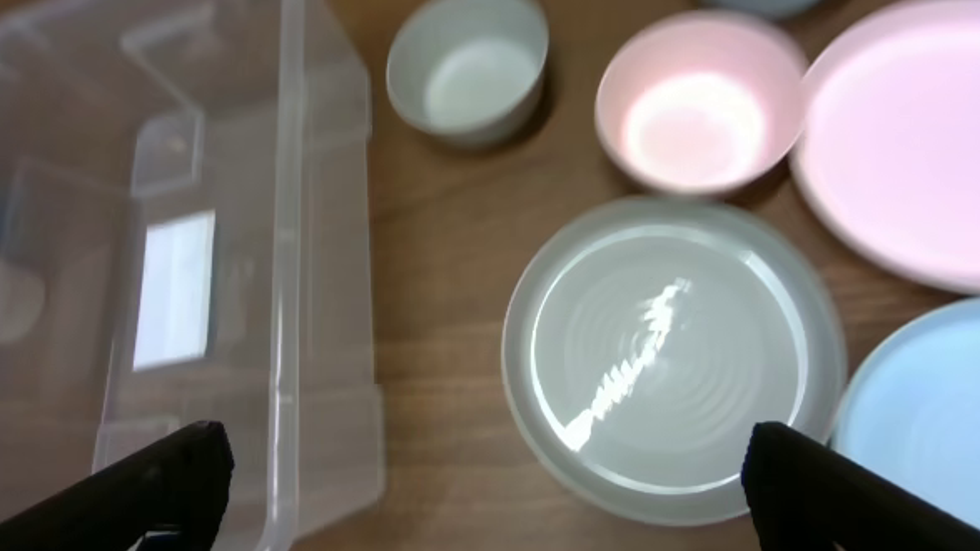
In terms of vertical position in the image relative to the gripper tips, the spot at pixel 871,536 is further down.
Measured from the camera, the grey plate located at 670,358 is 32 centimeters away.
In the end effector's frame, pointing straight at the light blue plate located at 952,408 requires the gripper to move down.
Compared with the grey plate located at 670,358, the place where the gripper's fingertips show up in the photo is lower.
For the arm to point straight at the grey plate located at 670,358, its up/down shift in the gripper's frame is 12 centimeters down.
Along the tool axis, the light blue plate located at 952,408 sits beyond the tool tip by 15 centimeters.
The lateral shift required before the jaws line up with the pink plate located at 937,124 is 27 centimeters to the right.
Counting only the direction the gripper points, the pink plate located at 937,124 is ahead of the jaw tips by 26 centimeters.
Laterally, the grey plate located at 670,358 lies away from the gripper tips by 11 centimeters to the right.
